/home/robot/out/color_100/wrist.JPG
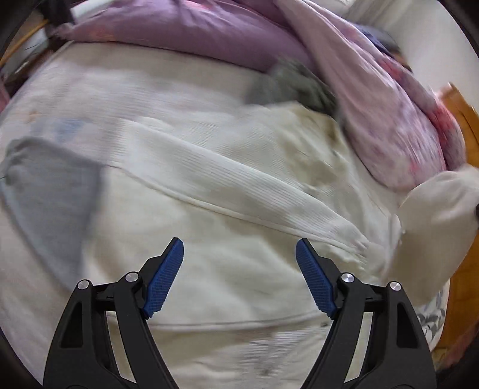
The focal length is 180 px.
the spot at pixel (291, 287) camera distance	163 mm.
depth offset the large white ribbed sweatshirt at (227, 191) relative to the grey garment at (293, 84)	-67 mm.
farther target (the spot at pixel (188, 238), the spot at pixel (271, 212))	The spot at pixel (271, 212).
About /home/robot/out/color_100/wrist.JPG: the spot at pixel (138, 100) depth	190 mm.
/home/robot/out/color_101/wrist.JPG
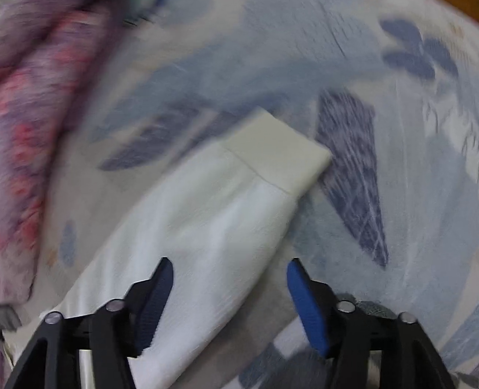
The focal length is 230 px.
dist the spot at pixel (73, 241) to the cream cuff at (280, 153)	283 mm.
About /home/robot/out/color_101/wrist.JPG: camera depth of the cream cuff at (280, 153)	187 mm.
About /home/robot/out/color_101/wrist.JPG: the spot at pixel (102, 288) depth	199 mm.
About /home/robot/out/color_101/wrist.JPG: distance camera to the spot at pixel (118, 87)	278 mm.
